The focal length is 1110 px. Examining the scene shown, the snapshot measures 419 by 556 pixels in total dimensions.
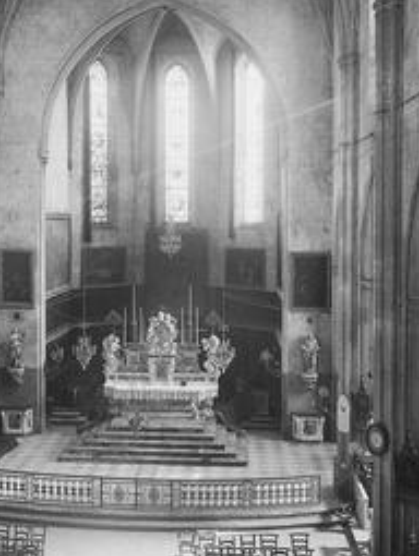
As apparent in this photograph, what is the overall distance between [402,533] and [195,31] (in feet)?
74.5

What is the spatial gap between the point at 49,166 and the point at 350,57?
42.3 feet

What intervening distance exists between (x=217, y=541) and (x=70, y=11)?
16923 mm

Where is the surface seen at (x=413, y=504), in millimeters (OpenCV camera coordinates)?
(3103, 3438, 17573)

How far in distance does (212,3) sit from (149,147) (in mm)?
8194

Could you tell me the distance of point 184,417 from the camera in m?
31.1

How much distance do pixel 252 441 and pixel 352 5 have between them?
13.1 metres

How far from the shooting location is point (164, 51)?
1533 inches

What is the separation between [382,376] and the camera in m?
20.1

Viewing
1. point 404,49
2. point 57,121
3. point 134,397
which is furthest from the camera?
point 57,121

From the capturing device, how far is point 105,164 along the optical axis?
130 feet

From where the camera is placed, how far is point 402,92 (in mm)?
19439

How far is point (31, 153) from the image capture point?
32816mm

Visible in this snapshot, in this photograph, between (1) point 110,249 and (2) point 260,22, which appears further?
(1) point 110,249

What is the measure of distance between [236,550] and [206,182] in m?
18.6

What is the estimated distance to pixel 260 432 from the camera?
33968mm

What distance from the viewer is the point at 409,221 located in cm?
1888

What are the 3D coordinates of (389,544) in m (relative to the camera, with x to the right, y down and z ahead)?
(3.11, 4.59, 20.00)

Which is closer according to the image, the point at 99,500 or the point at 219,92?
the point at 99,500

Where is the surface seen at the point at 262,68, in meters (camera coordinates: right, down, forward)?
(1.58, -6.17, 32.45)

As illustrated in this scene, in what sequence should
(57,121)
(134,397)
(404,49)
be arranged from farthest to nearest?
(57,121) > (134,397) > (404,49)

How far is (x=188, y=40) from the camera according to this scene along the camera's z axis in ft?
127

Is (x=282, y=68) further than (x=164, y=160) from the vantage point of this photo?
No
